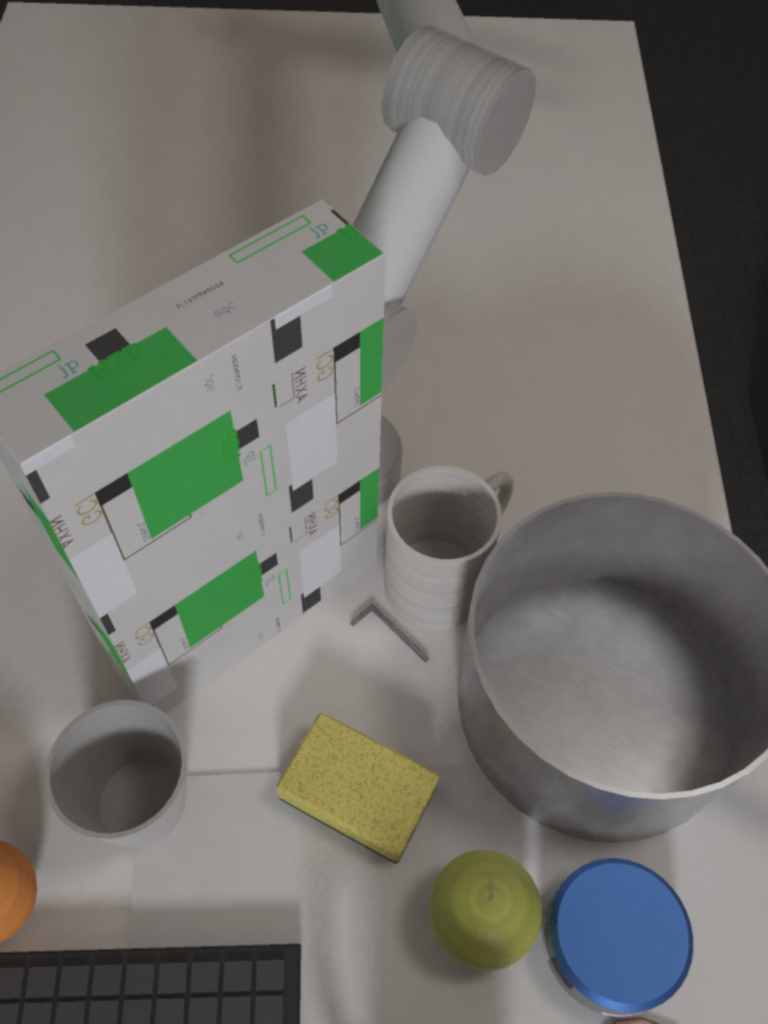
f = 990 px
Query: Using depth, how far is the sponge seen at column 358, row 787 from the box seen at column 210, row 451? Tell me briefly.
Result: About 255 mm, straight-line.
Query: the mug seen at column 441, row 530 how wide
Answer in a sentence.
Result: That'd be about 68 mm.
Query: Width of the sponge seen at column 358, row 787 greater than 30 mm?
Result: yes
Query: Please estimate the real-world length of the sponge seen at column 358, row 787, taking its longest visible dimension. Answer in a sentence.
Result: It comes to about 90 mm.
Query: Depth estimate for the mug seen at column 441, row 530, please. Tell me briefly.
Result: Roughly 742 mm.
